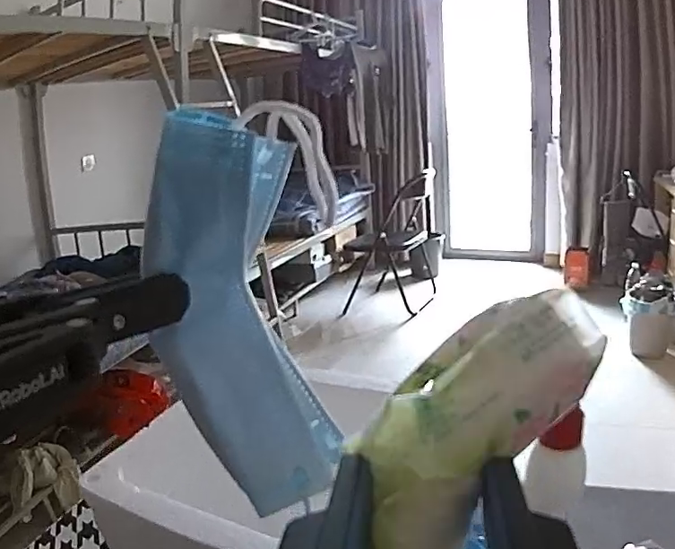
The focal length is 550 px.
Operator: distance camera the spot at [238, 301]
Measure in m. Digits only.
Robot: 0.21
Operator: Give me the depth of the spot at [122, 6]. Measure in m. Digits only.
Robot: 2.71
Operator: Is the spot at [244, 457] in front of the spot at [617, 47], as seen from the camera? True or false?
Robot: True
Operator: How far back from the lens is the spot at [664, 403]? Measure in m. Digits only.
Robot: 1.85
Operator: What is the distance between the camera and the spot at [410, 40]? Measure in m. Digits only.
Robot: 3.54
